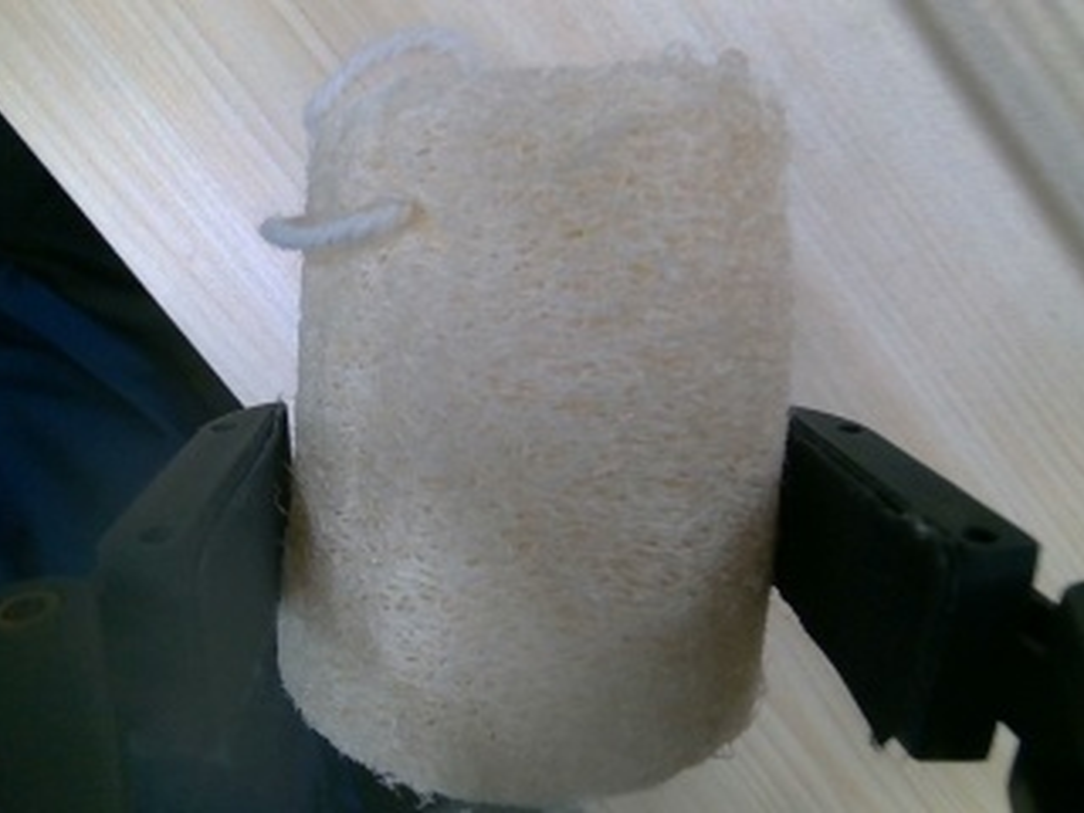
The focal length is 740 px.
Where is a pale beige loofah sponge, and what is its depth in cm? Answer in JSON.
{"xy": [530, 391], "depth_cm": 7.1}
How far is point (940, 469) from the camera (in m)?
0.163
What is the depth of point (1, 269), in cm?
31.4
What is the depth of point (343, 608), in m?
0.079
